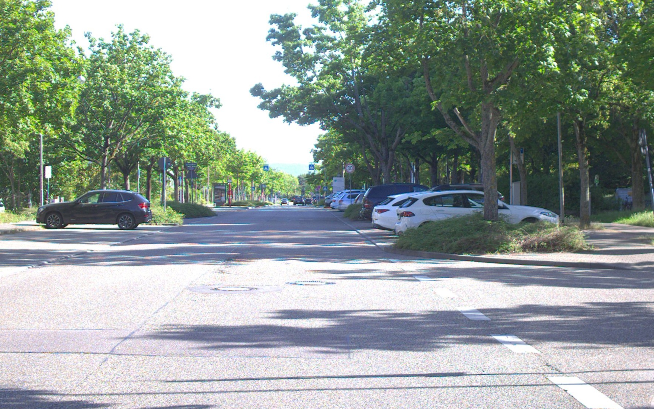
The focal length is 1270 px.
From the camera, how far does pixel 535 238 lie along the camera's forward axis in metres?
29.0

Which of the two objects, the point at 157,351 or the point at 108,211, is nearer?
the point at 157,351

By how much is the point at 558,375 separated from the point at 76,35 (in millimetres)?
39113

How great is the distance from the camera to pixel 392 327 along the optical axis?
13.9m

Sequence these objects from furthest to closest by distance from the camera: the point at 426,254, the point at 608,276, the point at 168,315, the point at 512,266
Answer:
the point at 426,254 → the point at 512,266 → the point at 608,276 → the point at 168,315

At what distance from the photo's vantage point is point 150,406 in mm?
8821

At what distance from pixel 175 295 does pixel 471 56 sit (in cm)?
1738

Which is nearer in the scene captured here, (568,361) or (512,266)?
(568,361)

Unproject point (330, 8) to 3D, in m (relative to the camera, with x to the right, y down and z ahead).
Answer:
(0.20, -10.01, 65.39)

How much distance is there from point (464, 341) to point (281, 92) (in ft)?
173

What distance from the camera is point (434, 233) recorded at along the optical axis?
3064 cm

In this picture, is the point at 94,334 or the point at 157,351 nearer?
the point at 157,351

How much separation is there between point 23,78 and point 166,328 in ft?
104

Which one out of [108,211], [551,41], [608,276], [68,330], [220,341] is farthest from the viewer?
[108,211]

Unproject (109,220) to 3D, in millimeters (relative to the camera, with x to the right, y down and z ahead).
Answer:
(-8400, 600, 49244)

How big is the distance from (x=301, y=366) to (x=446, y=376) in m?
1.27

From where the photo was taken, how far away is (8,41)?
47.3m

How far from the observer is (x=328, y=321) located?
14.6m

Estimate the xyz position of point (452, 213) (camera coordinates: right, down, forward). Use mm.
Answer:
(3293, 225, 33342)

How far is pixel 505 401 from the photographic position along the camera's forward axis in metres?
9.08

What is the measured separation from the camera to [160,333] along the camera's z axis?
13278 millimetres

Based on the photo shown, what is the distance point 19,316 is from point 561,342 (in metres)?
6.46

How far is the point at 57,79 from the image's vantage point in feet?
147
